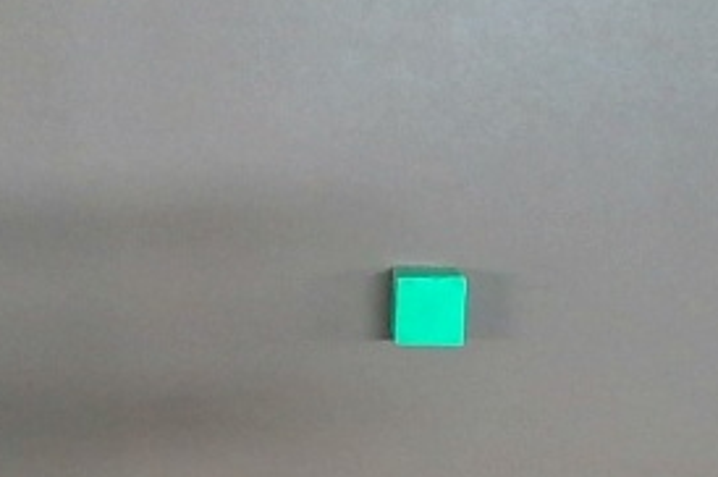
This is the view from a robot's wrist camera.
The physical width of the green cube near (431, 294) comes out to 3.6 cm.
